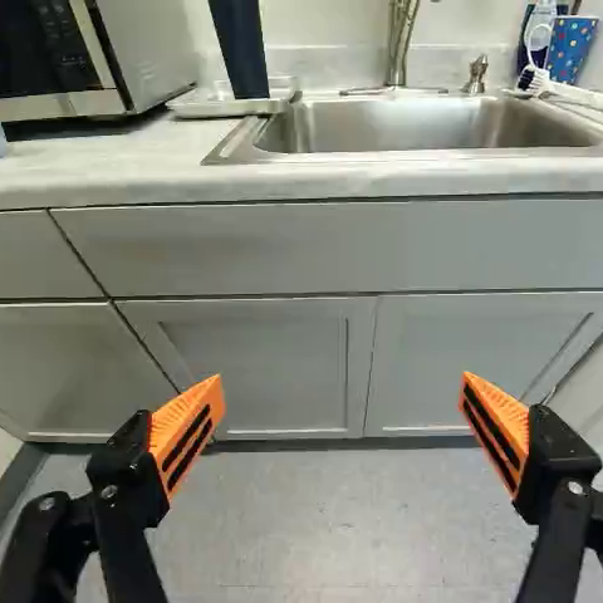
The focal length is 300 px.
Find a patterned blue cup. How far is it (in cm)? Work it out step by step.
Pixel: (570, 49)
Endpoints: (551, 41), (590, 52)
Size in the image = √((590 - 551)² + (52 - 41)²) = 41 px
Actual size ≈ 9.0 cm
Distance from the camera = focal length · actual size / size in the image = 300 · 9.0 / 41 = 65.9 cm
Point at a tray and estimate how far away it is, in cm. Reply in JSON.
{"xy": [233, 106], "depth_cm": 55.5}
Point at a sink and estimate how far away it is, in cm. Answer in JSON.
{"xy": [429, 126], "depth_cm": 72.7}
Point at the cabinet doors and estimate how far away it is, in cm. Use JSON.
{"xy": [260, 364], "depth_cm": 65.3}
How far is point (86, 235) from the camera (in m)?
0.42
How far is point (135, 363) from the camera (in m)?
0.64
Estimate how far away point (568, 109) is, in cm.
55.2
